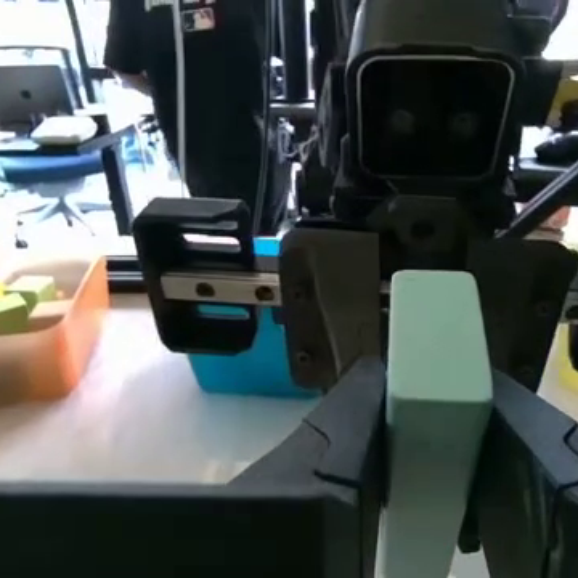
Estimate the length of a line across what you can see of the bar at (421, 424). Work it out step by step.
True span ≈ 1.5 cm
Endpoints: (385, 423), (485, 427)
Apparent span = √((485 − 385)² + (427 − 423)²) = 100 px
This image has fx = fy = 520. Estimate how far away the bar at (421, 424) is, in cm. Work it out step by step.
Distance from the camera = focal length × true span ÷ apparent span = 520 × 1.5 ÷ 100 = 7.8 cm
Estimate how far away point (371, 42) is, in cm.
14.3
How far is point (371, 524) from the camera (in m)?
0.07
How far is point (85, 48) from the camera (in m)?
2.74
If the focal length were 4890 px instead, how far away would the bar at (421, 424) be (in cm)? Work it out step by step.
Distance from the camera = focal length × true span ÷ apparent span = 4890 × 1.5 ÷ 100 = 73.3 cm
